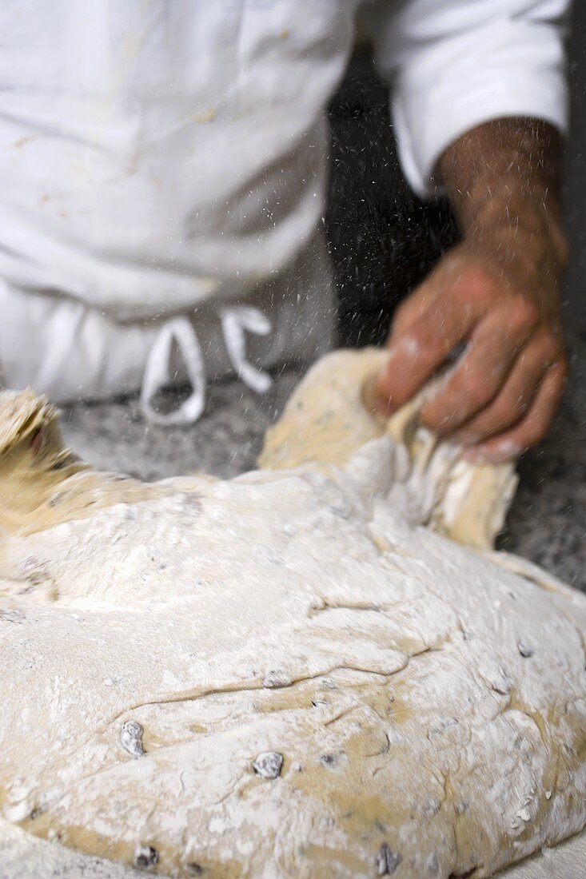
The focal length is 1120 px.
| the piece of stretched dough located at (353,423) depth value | 23.4 inches. |
